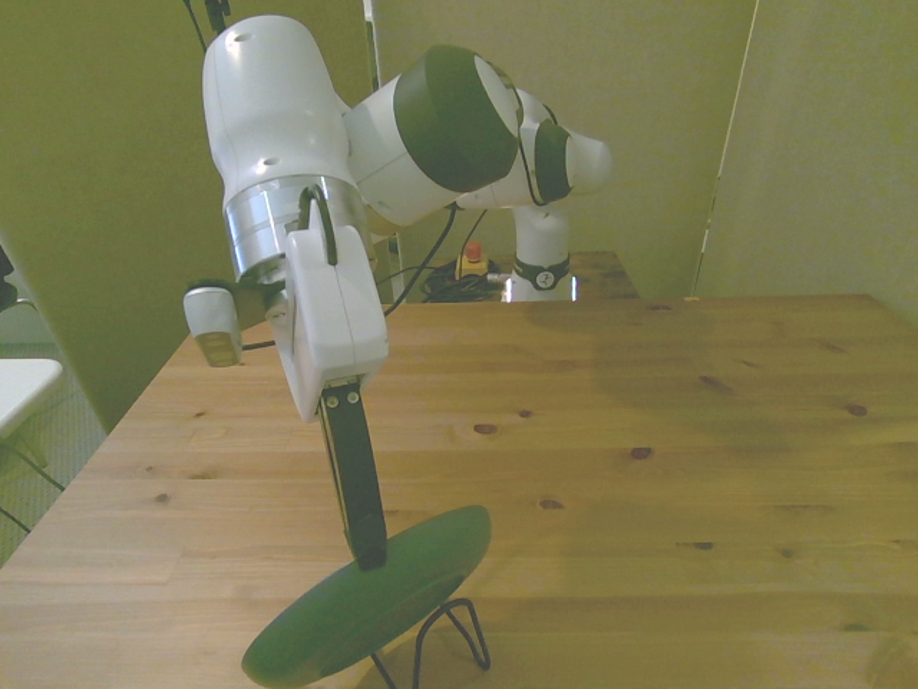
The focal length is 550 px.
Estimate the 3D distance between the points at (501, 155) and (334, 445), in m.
0.218
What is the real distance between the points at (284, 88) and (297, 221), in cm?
8.5
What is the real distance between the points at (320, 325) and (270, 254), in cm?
8.9
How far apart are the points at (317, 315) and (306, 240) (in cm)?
3.9
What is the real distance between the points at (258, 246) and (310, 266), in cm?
7.7
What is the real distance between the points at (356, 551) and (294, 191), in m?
0.205
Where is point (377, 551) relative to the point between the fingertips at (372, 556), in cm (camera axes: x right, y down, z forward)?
0.4, -0.5, -0.5
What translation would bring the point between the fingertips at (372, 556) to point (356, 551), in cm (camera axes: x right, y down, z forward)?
-0.7, -0.6, -0.9
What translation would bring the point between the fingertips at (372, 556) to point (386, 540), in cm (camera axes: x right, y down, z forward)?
0.9, -1.0, -0.3
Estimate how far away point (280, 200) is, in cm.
30.9
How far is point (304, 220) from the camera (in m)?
0.286
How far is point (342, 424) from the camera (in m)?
0.310
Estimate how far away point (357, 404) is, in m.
0.311
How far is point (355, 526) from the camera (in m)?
0.309
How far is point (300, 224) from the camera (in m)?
0.307
